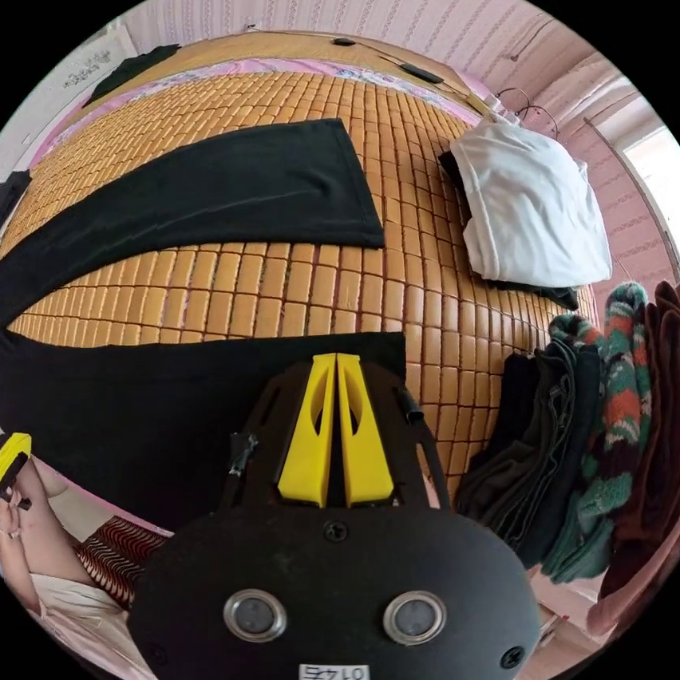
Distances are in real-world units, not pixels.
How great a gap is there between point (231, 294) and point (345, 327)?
0.138 meters

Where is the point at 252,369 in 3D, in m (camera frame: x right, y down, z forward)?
(-0.093, 0.031, 0.226)

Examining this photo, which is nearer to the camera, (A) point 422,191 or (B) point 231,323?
(B) point 231,323

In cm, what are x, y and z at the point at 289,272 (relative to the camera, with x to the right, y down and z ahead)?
(-5.9, -8.0, 25.5)

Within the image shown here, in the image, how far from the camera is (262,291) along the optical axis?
0.804 feet

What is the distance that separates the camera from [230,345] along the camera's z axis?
0.740 feet

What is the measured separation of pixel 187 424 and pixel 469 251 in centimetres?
42.5

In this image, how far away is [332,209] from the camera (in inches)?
10.78

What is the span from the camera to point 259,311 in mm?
242

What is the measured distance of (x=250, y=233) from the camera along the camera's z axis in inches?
9.73

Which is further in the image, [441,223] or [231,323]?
[441,223]

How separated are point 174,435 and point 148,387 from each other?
6.4cm

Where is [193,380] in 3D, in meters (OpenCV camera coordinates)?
(-0.160, 0.042, 0.212)

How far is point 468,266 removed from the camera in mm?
316

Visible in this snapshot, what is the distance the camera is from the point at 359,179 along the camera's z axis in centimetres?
29.5

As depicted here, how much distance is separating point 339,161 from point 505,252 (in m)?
0.283

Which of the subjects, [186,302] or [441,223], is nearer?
[186,302]

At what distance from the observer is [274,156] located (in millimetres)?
273

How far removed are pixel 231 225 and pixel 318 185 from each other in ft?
0.436

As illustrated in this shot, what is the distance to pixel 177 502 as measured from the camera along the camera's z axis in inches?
7.13

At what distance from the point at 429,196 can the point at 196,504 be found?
562 millimetres
